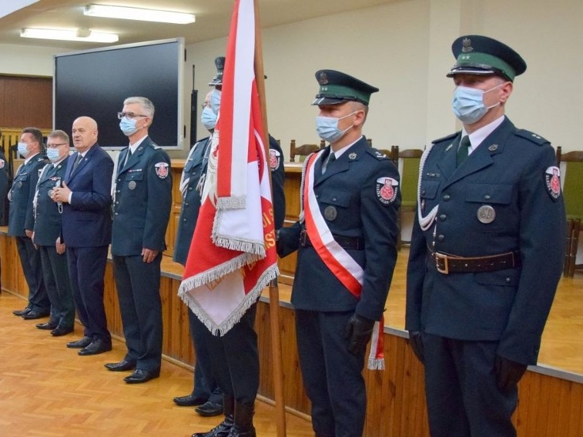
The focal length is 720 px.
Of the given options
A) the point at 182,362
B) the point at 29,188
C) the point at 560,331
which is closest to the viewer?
the point at 560,331

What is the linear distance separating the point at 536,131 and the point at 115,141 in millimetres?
4987

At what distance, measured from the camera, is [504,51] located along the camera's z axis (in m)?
2.03

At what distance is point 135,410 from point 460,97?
7.99ft

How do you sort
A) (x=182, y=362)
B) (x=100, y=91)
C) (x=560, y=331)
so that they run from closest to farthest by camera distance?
(x=560, y=331), (x=182, y=362), (x=100, y=91)

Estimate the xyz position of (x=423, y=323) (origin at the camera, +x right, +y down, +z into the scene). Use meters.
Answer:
(0.40, 0.32, 2.17)

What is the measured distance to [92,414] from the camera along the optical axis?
3583mm

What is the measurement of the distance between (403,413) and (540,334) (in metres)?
1.29

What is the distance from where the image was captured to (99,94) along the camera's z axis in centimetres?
898

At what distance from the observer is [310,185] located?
264cm

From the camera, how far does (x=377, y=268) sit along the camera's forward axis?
96.0 inches

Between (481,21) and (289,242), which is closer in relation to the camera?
(289,242)

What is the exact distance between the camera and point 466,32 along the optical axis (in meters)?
6.94

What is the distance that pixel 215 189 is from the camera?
2647 millimetres

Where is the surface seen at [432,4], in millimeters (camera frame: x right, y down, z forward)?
(1382, -2103, 7063)

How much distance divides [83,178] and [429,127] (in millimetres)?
3779

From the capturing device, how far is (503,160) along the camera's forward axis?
2002 mm

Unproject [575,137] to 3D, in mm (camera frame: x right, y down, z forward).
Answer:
(2437, -697, 6173)

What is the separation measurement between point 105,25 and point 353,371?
780cm

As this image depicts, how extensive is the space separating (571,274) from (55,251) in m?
3.90

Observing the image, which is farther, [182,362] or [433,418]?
[182,362]

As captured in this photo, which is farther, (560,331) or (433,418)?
(560,331)

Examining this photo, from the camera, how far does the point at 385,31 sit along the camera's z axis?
784cm
